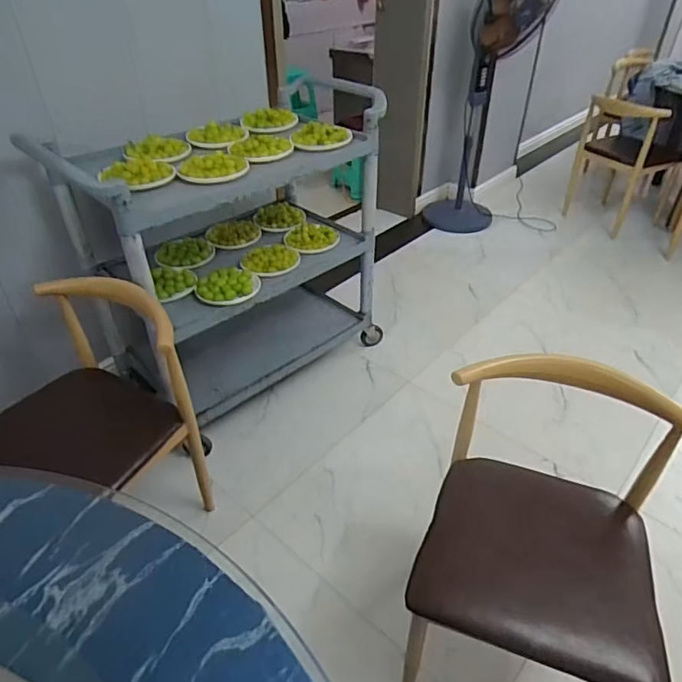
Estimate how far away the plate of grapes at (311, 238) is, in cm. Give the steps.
Endpoints: (283, 238), (340, 238)
Physical span ~ 20.8 cm
Span in the image = 340 - 283 = 57 px
Focal length ~ 520 px
Distance from the camera = focal length * physical span / span in the image = 520 * 20.8 / 57 = 189.8 cm
